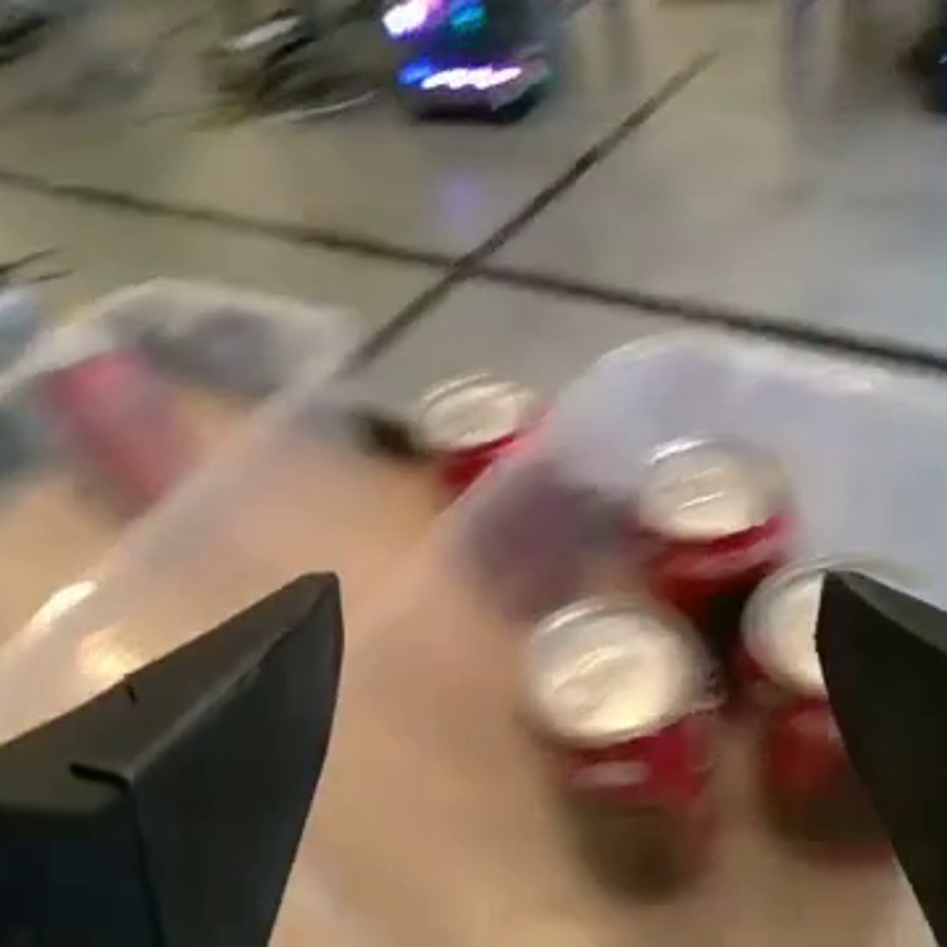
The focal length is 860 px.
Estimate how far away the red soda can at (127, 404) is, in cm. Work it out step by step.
Actual size ~ 6.9 cm
Opposite edges: (71, 448), (159, 380)
Apparent size = sqrt((159 - 71)**2 + (448 - 380)**2) = 111 px
Distance = focal length * actual size / apparent size = 860 * 6.9 / 111 = 53.5 cm
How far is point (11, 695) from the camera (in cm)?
30.7
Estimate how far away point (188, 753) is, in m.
0.063
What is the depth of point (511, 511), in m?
0.342
